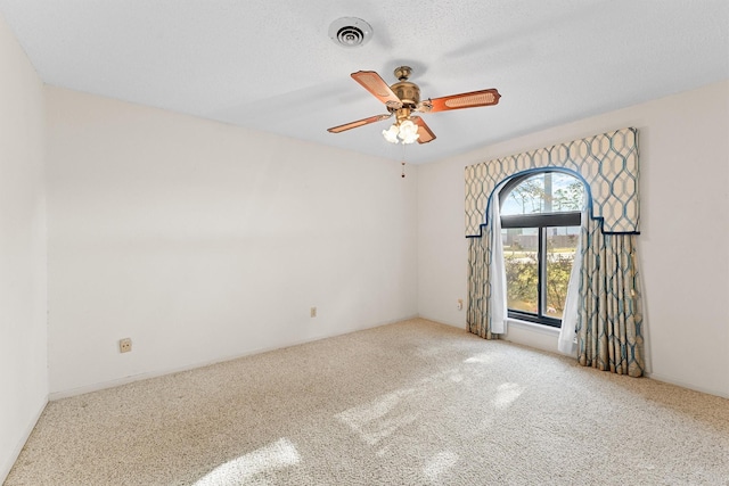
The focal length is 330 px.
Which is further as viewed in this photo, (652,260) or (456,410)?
(652,260)

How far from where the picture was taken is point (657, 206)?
8.65 feet

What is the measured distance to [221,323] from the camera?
123 inches

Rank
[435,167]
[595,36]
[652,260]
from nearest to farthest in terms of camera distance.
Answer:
[595,36] < [652,260] < [435,167]

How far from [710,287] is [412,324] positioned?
2.82 m

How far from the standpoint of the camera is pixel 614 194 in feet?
9.21

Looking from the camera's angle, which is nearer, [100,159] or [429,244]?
[100,159]

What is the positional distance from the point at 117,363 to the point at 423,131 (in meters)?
2.96

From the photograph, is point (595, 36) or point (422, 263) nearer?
point (595, 36)

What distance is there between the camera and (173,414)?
7.16ft

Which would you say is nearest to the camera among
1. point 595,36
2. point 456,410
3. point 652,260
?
point 595,36

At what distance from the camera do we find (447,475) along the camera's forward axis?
1614 mm

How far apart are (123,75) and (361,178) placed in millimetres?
2525

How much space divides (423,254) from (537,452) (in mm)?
3067

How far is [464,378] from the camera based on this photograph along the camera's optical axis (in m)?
2.73

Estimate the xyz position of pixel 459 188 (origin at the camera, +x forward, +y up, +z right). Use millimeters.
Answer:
(4188, 690, 1200)

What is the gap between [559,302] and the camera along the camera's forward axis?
3498mm

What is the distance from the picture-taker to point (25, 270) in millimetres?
1941

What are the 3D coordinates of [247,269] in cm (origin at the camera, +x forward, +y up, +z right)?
(328, -26, -116)

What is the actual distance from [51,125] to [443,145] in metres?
3.44

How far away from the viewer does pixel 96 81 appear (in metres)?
2.30

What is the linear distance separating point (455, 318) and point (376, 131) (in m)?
2.52

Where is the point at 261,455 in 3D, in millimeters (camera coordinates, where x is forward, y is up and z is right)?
(1770, -1136, -550)
